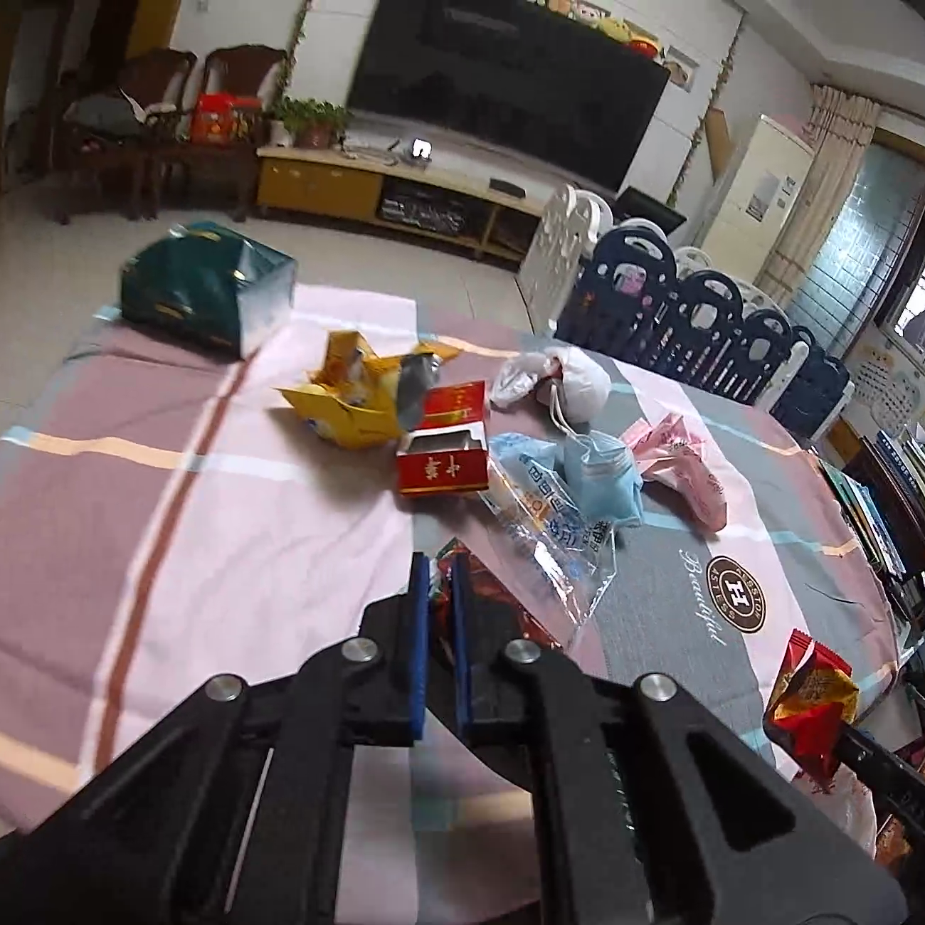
**Question:** Let's figure out how wide the red box near x=445, y=454 is.
**Answer:** Around 5.4 cm.

**Question:** Estimate the distance that separates the green tissue box near x=207, y=284 and the red box near x=445, y=454.
**Answer:** Around 24.1 cm.

